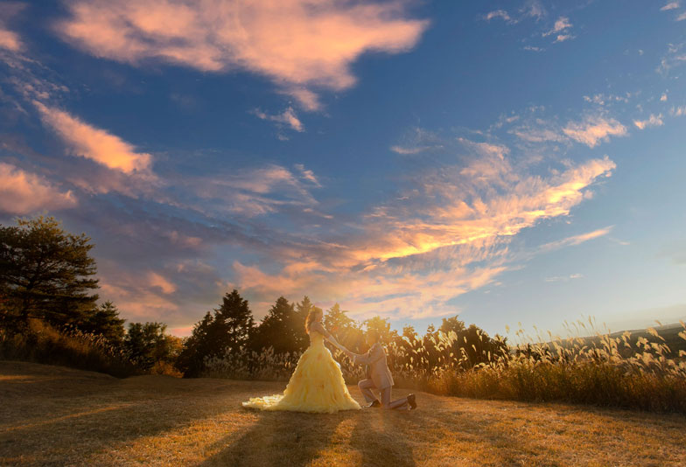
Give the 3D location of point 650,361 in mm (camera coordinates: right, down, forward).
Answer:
(7073, 2948, 8961)

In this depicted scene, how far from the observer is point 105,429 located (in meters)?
5.98

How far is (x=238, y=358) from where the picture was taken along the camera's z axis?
61.3ft

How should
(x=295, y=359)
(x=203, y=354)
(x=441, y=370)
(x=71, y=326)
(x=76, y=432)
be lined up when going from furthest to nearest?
1. (x=203, y=354)
2. (x=71, y=326)
3. (x=295, y=359)
4. (x=441, y=370)
5. (x=76, y=432)

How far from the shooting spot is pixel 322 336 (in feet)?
30.2

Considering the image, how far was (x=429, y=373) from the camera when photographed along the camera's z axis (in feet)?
49.9

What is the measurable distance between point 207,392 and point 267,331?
2694 cm

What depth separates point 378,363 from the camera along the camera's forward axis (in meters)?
8.98

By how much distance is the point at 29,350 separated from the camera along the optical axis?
1587 cm

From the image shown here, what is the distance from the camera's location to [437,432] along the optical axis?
22.0 feet

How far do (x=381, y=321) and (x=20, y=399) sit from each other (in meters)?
17.0

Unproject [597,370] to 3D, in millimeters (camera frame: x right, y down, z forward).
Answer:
(6233, 3358, 9555)

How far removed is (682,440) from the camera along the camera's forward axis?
239 inches

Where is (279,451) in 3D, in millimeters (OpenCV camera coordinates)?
(-837, 2880, 5141)

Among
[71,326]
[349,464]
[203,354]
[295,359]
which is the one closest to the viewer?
[349,464]

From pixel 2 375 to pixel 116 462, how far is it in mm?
10120

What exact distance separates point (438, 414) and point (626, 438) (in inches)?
135

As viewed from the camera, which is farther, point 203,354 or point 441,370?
point 203,354

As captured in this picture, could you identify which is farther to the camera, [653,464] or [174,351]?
[174,351]

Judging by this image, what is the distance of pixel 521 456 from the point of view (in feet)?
17.7

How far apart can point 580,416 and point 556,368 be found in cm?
268

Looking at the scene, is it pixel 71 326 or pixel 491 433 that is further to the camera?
pixel 71 326

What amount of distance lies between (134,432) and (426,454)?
4358 mm
